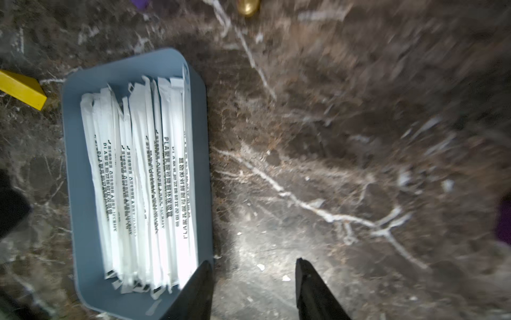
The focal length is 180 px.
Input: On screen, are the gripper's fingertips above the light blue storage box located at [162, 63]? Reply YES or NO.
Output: NO
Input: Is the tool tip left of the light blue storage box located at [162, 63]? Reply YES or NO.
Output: NO
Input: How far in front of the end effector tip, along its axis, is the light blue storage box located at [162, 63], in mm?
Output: about 152 millimeters
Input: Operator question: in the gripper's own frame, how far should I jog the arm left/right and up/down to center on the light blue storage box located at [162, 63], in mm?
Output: 98 millimeters left; 92 millimeters up
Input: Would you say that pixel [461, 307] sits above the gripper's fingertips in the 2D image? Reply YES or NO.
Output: NO
